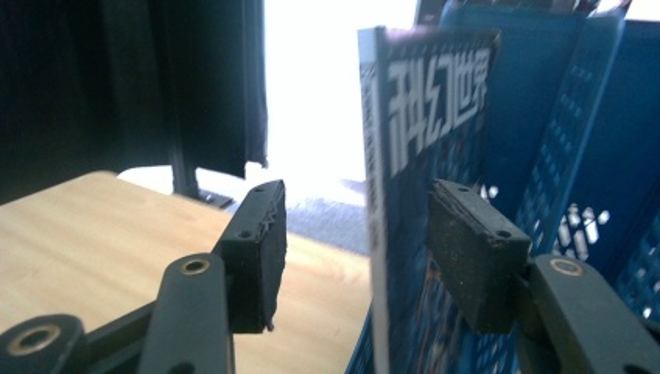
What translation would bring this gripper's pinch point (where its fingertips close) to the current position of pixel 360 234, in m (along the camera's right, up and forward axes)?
(0.132, -0.210, 1.417)

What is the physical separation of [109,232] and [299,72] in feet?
4.879

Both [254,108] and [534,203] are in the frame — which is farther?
[254,108]

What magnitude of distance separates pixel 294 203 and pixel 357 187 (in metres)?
0.364

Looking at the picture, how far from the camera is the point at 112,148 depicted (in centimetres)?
136.9

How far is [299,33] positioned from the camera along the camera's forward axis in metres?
1.676

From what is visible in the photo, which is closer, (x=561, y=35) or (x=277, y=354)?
(x=561, y=35)

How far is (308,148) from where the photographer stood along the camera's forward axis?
1903 mm

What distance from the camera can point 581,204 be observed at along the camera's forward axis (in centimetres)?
26.6

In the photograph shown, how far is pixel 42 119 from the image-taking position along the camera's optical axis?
42.79 inches

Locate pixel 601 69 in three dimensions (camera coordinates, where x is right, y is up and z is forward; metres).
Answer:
(0.137, 0.059, 0.169)

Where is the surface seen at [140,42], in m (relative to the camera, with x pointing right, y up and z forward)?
(-0.726, 0.554, 1.295)

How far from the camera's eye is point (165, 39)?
1.281 meters

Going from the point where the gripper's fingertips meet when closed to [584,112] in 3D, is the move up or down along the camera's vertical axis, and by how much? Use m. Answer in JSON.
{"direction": "up", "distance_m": 0.045}

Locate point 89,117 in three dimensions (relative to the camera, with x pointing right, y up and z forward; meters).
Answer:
(-0.887, 0.255, 1.243)

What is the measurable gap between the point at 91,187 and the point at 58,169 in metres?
0.885

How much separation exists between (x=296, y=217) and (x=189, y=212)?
1160mm

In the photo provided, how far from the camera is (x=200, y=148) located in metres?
1.500

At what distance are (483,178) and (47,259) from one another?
45.2 cm

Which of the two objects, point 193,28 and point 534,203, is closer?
point 534,203

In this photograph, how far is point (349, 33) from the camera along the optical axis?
1.589 metres

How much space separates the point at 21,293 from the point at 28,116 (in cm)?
101.4

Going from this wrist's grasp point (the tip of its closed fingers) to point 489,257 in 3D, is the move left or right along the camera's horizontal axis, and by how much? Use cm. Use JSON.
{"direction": "right", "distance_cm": 2.5}

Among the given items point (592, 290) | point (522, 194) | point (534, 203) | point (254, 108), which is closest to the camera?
point (592, 290)

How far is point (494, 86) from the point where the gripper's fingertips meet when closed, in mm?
198

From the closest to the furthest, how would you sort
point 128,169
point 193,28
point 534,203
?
point 534,203 → point 193,28 → point 128,169

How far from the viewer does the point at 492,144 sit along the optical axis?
26.6 centimetres
